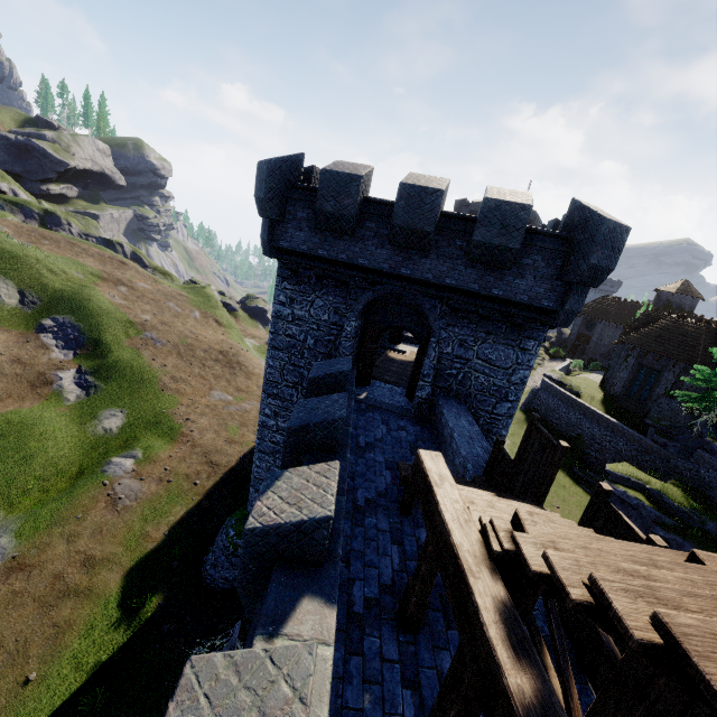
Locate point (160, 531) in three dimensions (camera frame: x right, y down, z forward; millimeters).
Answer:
(-10204, 8932, 18500)

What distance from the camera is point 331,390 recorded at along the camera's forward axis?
1098 centimetres

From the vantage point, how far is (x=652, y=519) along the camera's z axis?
2294 centimetres

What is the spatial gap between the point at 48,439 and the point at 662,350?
156 feet

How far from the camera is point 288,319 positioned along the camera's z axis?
14.0 meters

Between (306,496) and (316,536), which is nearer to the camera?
(316,536)

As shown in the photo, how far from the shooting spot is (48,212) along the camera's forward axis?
50844 millimetres

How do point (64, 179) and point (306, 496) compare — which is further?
point (64, 179)

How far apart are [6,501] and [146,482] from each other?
22.4ft

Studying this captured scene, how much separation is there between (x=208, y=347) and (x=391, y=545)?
33347mm

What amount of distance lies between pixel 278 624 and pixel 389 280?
32.6ft

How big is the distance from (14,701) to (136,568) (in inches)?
199

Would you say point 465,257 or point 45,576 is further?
point 45,576

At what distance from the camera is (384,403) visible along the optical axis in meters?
13.7

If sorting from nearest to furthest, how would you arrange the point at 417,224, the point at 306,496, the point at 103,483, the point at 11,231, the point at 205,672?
1. the point at 205,672
2. the point at 306,496
3. the point at 417,224
4. the point at 103,483
5. the point at 11,231

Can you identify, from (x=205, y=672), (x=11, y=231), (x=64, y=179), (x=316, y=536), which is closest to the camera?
(x=205, y=672)

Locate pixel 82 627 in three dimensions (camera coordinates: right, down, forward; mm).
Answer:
(-11019, 10751, 14305)

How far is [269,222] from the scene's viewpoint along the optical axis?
495 inches

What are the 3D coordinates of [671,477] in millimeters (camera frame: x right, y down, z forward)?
(22464, 8560, 25719)

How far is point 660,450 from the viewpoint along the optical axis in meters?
27.0

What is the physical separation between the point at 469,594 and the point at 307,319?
12.1m

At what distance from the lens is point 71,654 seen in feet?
44.4

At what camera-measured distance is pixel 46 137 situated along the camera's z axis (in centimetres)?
6488
